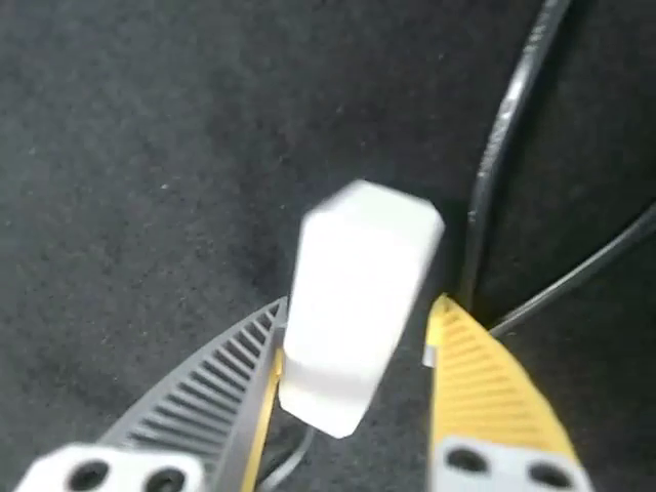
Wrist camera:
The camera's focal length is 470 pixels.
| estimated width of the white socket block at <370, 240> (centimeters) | 2.4 |
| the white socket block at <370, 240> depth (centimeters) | 8.5 |
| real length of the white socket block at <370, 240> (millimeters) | 58 |
